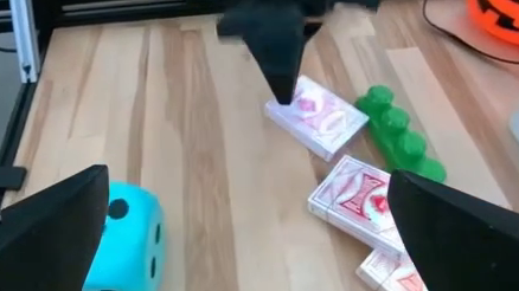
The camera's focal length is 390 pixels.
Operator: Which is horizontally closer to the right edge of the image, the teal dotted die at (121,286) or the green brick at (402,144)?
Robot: the green brick
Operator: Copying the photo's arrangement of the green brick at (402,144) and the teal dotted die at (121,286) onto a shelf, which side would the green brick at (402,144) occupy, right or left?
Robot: right
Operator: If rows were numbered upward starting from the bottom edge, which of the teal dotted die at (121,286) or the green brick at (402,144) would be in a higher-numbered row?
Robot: the green brick
